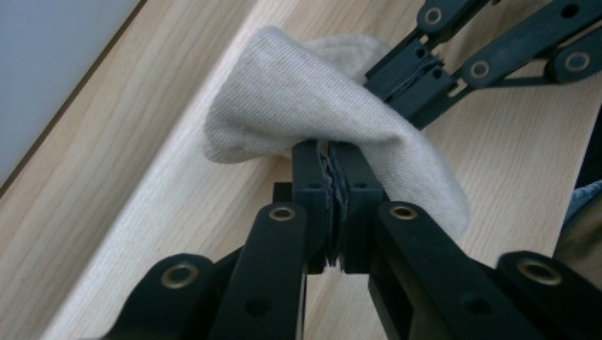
What is the depth value of the sock near (334, 99)? In inches, please.
roughly 3.4 in

Tell me which of pixel (395, 57) and pixel (81, 228) is more distant from the lens.
pixel (81, 228)

Camera-wise, pixel (188, 165) or pixel (440, 29), which is closer?
pixel (440, 29)

Straight-line distance, the sock near (334, 99) to pixel (81, 228)? In inches, please.
roughly 4.5 in

Quick check: how far is pixel (254, 172) from pixel (554, 116)? In inches, please.
roughly 5.9 in

What's the depth of pixel (254, 172) in this frame? In inches, please.
roughly 5.3 in

